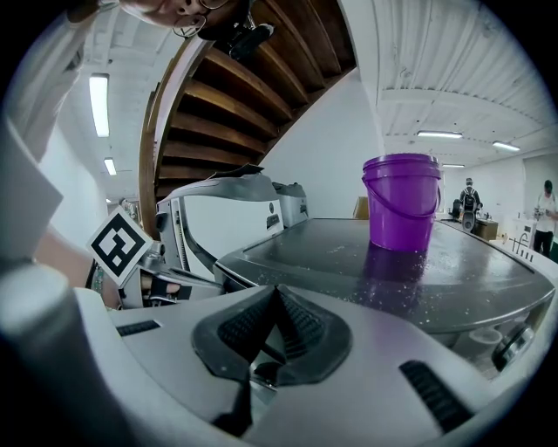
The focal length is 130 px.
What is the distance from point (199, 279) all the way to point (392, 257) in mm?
321

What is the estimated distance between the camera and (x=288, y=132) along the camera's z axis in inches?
57.82

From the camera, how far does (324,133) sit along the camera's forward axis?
1.291m

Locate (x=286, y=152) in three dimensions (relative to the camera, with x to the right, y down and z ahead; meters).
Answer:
(0.080, -0.870, 1.549)

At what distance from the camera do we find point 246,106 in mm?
1033

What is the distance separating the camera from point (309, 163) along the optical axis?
146.3 cm

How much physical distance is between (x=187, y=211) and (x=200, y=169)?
120.0 cm

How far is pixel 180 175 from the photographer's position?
3.849ft

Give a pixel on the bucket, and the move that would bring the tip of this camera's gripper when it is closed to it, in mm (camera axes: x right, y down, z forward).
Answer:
[400, 202], offset (217, -86, 74)

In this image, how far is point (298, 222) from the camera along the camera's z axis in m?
1.222

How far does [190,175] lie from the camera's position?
4.174ft

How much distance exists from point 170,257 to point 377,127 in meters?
2.096

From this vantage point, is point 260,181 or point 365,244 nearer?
point 365,244

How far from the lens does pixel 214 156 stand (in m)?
1.289

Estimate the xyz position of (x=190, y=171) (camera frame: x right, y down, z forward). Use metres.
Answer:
(-1.011, -0.560, 1.266)

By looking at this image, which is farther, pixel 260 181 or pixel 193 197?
pixel 260 181

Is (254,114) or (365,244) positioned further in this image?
(254,114)

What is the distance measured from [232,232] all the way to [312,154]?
137.3 centimetres
